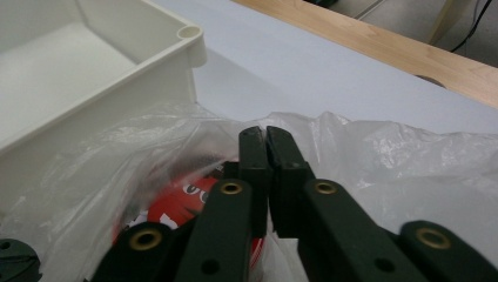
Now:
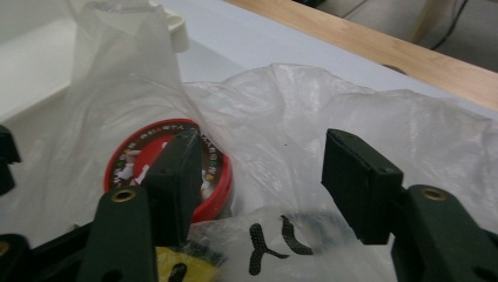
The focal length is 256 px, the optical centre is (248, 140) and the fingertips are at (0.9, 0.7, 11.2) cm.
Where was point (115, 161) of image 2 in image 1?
[126, 207]
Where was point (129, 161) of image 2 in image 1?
[143, 208]
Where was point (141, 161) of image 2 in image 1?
[157, 209]
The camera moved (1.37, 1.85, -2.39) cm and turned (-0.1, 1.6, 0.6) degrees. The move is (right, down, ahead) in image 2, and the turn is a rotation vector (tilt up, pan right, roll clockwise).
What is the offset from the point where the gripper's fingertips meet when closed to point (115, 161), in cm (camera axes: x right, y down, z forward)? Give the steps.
In image 1: (126, 207)
Lens distortion: small
Without the rotation = (126, 207) rotated by (0.1, -1.6, -0.6) degrees = (118, 209)
Parallax in y = 209 − 161 = 48 px
Pixels from centre = 209 − 140 = 69 px
Depth = (focal length × move down − pixels from centre × move ahead) ÷ parallax = (256 × 1.85 − 69 × (-2.39)) ÷ 48 = (473.6 − (-164.91)) ÷ 48 = 638.51 ÷ 48 = 13.3 cm
Right of the camera = (x − centre x) × depth ÷ focal length = (115 − 248) × 13.3 ÷ 256 = -6.9 cm
Down from the camera = (y − centre y) × depth ÷ focal length = (161 − 140) × 13.3 ÷ 256 = 1.1 cm
From the fingertips = (right, down, depth) − fingertips = (-6.9, 1.1, 13.3) − (0.9, 0.7, 11.2) = (-7.8, 0.4, 2.1) cm
If I closed now, would that point be between the fingertips? no
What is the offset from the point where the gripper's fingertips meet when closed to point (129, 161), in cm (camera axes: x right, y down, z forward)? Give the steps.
In image 1: (143, 208)
Lens distortion: small
Without the rotation = (143, 208) rotated by (0.1, -1.6, -0.6) degrees = (135, 209)
Parallax in y = 209 − 161 = 48 px
Pixels from centre = 209 − 140 = 69 px
Depth = (focal length × move down − pixels from centre × move ahead) ÷ parallax = (256 × 1.85 − 69 × (-2.39)) ÷ 48 = (473.6 − (-164.91)) ÷ 48 = 638.51 ÷ 48 = 13.3 cm
Right of the camera = (x − centre x) × depth ÷ focal length = (129 − 248) × 13.3 ÷ 256 = -6.2 cm
Down from the camera = (y − centre y) × depth ÷ focal length = (161 − 140) × 13.3 ÷ 256 = 1.1 cm
From the fingertips = (right, down, depth) − fingertips = (-6.2, 1.1, 13.3) − (0.9, 0.7, 11.2) = (-7.1, 0.4, 2.1) cm
If I closed now, would that point be between the fingertips? no
